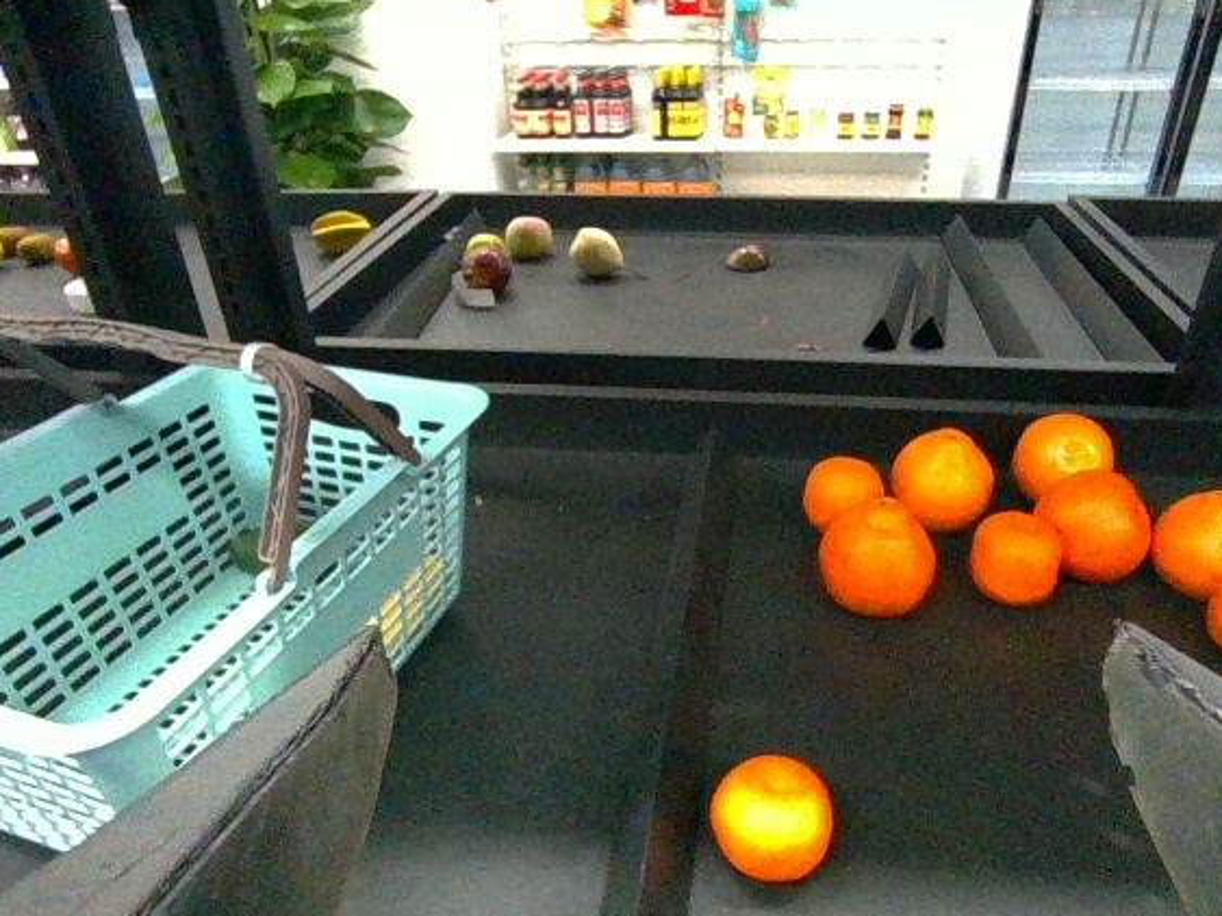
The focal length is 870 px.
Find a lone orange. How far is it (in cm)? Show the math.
Position in the image: (769, 815)
Opposite edges: (771, 754), (771, 882)
Size in the image = 882 - 754 = 128 px
True size ≈ 7.3 cm
Distance from the camera = focal length × true size / size in the image = 870 × 7.3 / 128 = 49.6 cm
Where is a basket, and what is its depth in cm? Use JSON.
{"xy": [96, 578], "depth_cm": 65.4}
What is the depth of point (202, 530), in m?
0.740
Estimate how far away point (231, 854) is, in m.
0.069
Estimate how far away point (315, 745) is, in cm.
8.0
